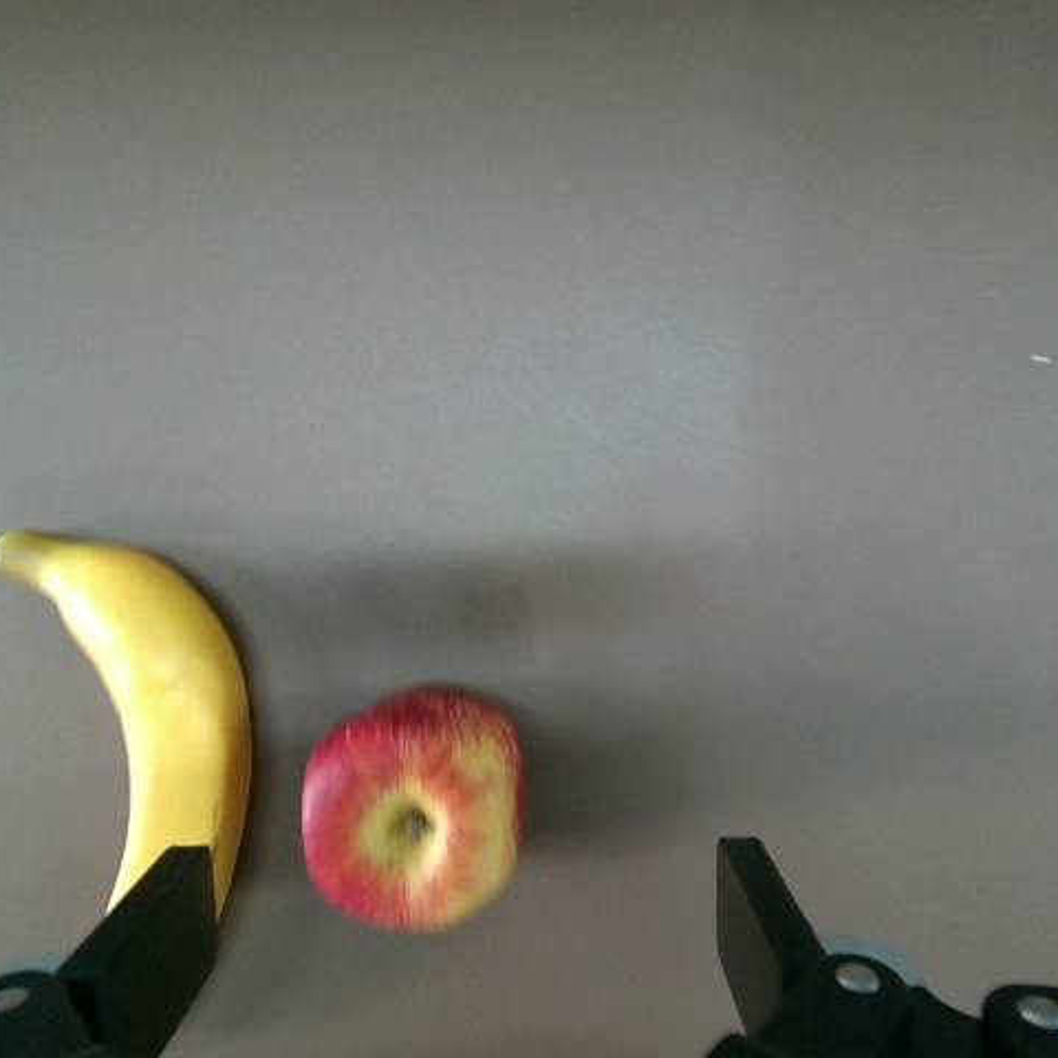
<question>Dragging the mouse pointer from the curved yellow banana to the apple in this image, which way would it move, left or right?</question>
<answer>right</answer>
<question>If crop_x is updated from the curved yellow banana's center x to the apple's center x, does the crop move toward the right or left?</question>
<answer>right</answer>
